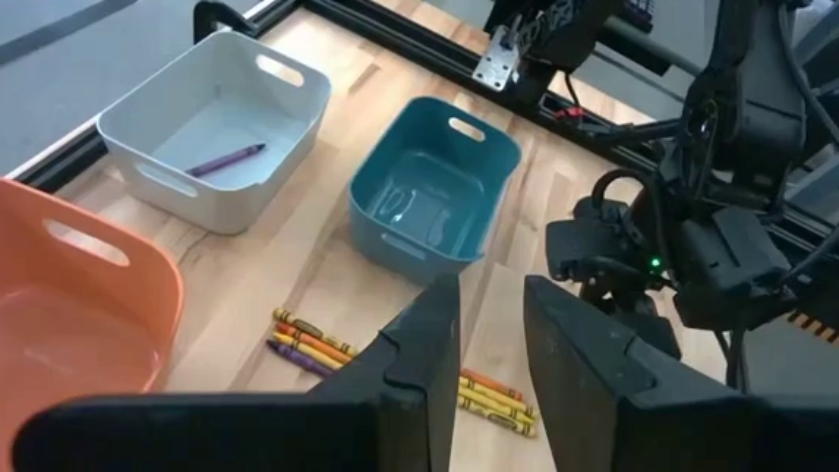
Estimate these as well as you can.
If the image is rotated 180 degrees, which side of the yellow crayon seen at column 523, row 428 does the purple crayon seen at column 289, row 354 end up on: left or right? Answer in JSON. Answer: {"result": "right"}
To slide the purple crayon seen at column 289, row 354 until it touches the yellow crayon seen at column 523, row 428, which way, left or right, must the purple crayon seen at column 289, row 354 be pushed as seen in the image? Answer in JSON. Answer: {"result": "right"}
